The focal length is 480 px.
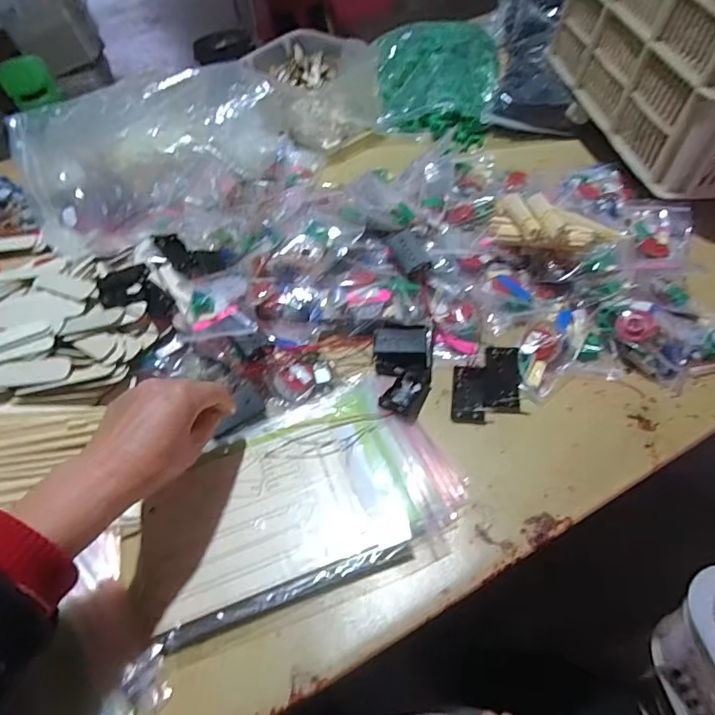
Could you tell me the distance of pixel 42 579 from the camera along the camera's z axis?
0.881 ft

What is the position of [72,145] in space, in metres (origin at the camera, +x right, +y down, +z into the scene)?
(-0.429, -0.319, 0.718)

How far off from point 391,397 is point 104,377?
301 mm

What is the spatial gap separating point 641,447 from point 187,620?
39.5 centimetres

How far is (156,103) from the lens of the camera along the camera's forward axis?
2.338 feet

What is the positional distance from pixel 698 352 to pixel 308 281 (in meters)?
0.396

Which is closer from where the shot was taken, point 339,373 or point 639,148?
point 339,373

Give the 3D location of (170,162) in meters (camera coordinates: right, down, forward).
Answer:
(-0.291, -0.303, 0.746)

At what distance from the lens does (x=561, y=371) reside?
1.581 ft

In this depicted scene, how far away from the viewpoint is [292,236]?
57.8 cm

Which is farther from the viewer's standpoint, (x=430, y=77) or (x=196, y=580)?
(x=430, y=77)

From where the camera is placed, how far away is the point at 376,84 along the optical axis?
0.895 meters

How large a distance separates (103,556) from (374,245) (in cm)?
42.3

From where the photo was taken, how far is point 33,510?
0.932 ft

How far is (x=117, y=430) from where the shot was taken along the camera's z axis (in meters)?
0.333

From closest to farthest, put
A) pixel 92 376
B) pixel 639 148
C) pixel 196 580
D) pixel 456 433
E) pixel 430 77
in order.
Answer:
pixel 196 580, pixel 456 433, pixel 92 376, pixel 639 148, pixel 430 77

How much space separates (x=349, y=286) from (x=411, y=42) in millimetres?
635

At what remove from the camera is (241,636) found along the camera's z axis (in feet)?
1.168

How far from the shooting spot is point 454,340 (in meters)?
0.519

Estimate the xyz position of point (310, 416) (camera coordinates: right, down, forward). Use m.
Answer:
(-0.045, 0.057, 0.463)

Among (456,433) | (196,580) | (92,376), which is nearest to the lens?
(196,580)

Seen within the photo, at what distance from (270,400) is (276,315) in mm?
104
